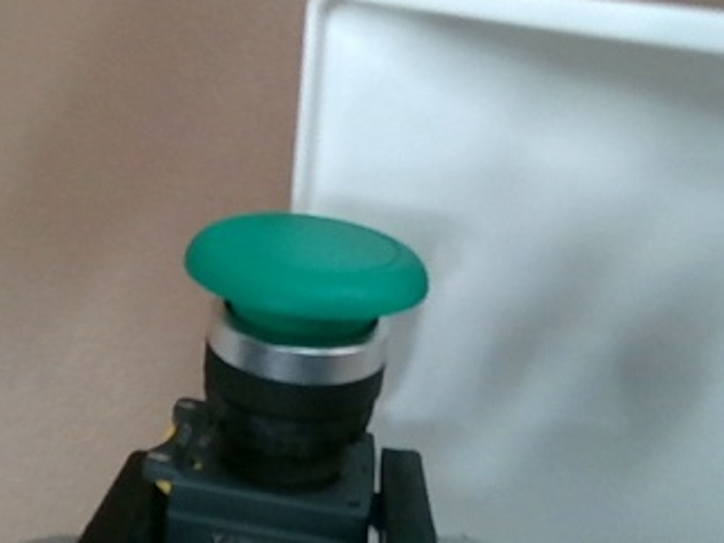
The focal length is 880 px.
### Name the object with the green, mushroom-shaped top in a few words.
A push button

### Work out whether the spot at <691, 318> or the spot at <165, 532> is the more distant one.
spot at <691, 318>

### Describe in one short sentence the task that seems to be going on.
The gripper seems to be moving a green push button to or from a white tray.

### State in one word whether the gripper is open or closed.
Closed

